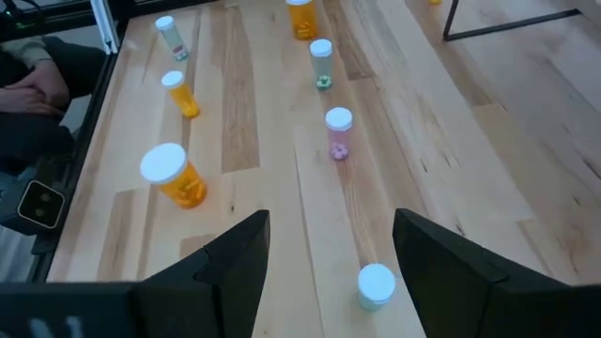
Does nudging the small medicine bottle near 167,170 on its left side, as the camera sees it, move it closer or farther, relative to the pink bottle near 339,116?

closer

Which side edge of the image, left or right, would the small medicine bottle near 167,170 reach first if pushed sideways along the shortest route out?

left

